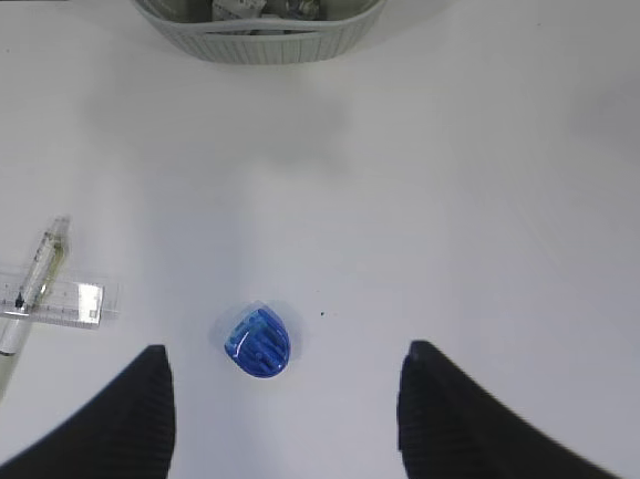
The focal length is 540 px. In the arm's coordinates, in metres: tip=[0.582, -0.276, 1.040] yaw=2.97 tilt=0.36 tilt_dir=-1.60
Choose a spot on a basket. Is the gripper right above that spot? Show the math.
Basket: at (309, 41)
Going straight down, the gripper lands at: (295, 258)
Error right in the image ≈ 0.009 m
Error up in the image ≈ 0.123 m
Image right, in the arm's axes = (cos(yaw), sin(yaw)) = (cos(2.97), sin(2.97)) = (-0.985, 0.171)
Image up, in the arm's axes = (-sin(yaw), cos(yaw)) = (-0.171, -0.985)
Move = error right × image right + error up × image up = 0.009 × (-0.985, 0.171) + 0.123 × (-0.171, -0.985) = (-0.030, -0.120) m
New position = tip + move = (0.582, -0.276) + (-0.030, -0.120) = (0.552, -0.396) m
Distance to move = √((-0.030)² + (-0.120)²) = 0.124 m
Lined up (within 0.02 m)? 0.124 ≥ 0.02, so no
